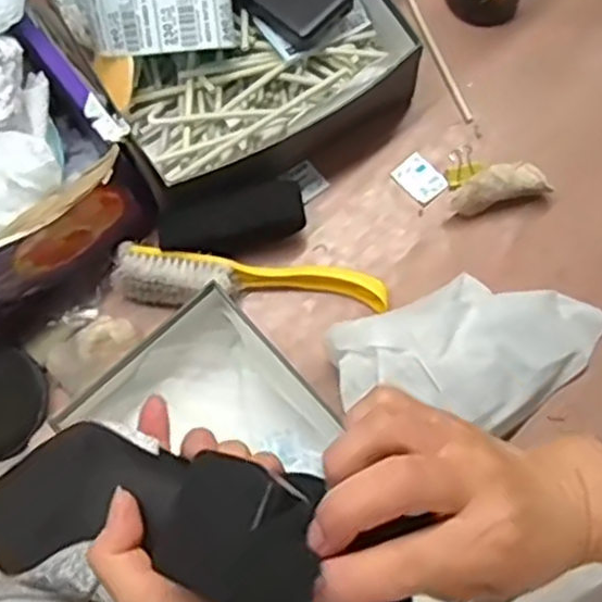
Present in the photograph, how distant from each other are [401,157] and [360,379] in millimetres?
240

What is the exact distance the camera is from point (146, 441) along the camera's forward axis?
0.40 m

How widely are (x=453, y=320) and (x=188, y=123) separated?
298 mm

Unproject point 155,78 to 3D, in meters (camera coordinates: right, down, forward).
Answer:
(-0.135, -0.209, 0.712)

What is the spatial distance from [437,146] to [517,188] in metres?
0.09

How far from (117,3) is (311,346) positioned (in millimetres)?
340

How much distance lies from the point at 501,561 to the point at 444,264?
42.3 centimetres

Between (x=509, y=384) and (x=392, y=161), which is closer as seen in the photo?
(x=509, y=384)

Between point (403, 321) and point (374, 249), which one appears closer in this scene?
point (403, 321)

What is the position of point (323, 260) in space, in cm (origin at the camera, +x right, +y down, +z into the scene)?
(2.1, -3.9, 70.7)

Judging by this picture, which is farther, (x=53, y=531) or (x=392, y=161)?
(x=392, y=161)

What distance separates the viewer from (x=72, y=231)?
2.077 ft

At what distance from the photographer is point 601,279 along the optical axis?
0.70m

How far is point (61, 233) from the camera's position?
2.067ft

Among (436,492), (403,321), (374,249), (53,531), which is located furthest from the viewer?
(374,249)

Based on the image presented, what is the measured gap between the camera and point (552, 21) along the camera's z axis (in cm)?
76.5

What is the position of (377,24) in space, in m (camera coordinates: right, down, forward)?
(0.073, -0.264, 0.711)

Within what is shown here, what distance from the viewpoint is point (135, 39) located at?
65.7 centimetres

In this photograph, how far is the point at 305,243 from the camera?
2.354 ft

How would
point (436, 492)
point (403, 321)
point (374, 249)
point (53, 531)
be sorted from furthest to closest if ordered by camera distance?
point (374, 249)
point (403, 321)
point (53, 531)
point (436, 492)

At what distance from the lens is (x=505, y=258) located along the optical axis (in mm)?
707

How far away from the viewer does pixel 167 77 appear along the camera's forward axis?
27.98 inches

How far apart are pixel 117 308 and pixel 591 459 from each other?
0.45 meters
